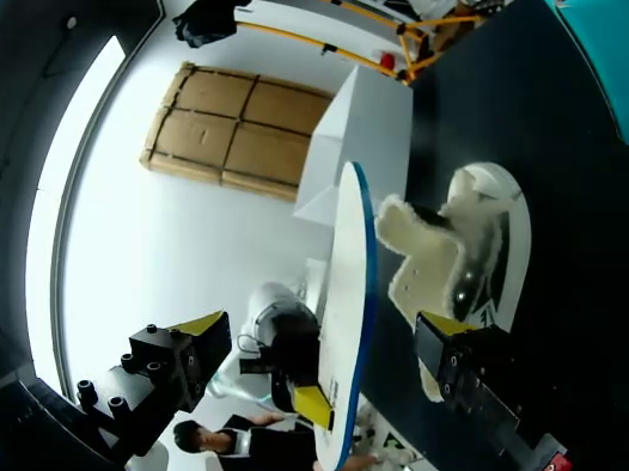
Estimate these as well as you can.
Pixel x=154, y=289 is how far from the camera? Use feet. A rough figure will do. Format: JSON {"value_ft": 4}
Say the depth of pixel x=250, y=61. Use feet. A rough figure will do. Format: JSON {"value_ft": 5}
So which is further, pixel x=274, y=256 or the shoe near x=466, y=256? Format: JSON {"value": "pixel x=274, y=256"}
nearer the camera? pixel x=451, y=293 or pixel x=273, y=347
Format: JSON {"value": "pixel x=451, y=293"}
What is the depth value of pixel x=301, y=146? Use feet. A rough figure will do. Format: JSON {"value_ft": 5}
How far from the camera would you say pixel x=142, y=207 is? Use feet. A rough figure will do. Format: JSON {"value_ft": 4}
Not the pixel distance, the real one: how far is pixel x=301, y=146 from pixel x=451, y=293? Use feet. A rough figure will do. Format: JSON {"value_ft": 5}
